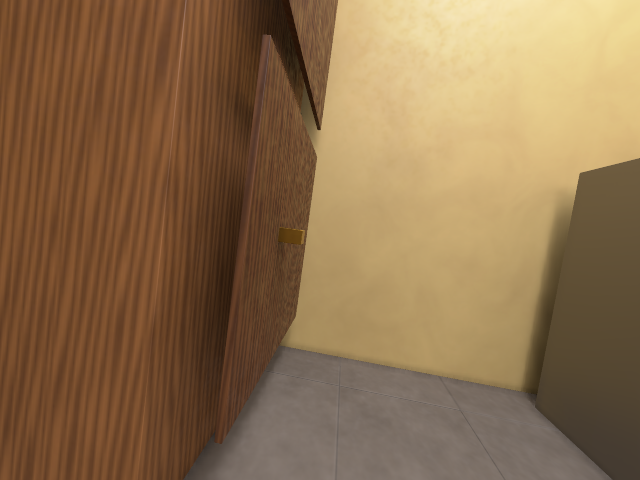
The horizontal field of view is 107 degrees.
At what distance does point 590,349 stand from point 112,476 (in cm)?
172.2

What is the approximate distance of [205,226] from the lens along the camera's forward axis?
63.5cm

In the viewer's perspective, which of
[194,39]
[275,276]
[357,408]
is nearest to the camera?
[194,39]

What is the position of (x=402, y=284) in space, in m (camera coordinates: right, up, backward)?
(0.503, -0.271, -1.447)

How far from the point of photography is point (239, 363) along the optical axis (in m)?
0.610

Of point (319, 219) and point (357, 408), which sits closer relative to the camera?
point (357, 408)

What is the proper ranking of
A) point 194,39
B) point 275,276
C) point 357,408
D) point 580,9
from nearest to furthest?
point 194,39, point 275,276, point 357,408, point 580,9

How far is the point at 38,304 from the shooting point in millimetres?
527

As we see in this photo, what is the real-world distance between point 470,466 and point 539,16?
2.219 metres

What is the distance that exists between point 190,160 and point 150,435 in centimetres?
63.1

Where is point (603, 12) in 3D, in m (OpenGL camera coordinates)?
(1.529, 1.227, -1.280)

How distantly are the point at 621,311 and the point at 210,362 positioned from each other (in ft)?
5.154

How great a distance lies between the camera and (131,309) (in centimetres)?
50.3

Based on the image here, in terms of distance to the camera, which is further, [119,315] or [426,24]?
[426,24]

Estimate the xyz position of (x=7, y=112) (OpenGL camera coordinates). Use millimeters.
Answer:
(-681, 278, -517)

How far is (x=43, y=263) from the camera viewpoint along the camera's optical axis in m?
0.521

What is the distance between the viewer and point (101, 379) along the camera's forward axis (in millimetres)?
517

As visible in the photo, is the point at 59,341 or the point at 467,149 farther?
the point at 467,149

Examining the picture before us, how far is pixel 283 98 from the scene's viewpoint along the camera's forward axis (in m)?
0.657

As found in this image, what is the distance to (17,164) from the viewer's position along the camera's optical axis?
519mm

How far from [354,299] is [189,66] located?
132.2 cm

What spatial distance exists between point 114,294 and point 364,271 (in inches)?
47.29

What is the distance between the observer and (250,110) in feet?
2.612
